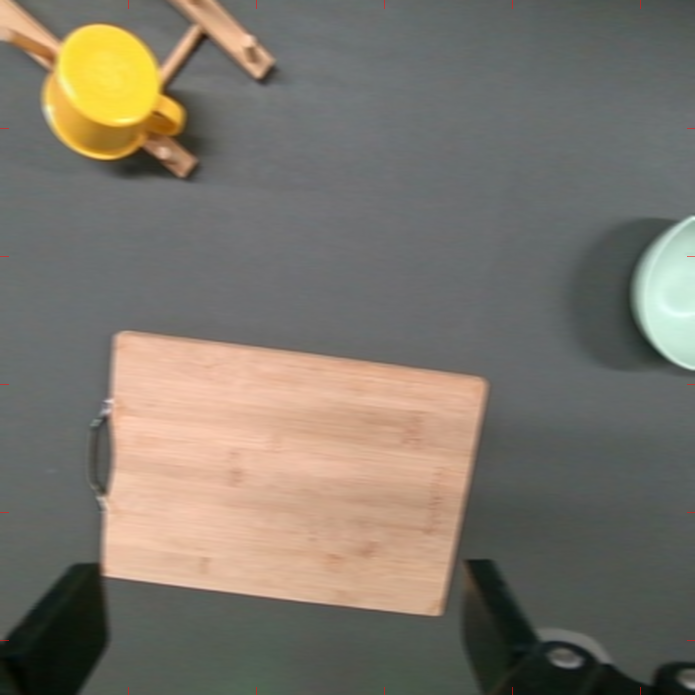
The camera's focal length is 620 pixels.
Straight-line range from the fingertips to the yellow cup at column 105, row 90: 37 cm.
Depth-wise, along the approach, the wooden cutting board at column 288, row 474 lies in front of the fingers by 39 cm.
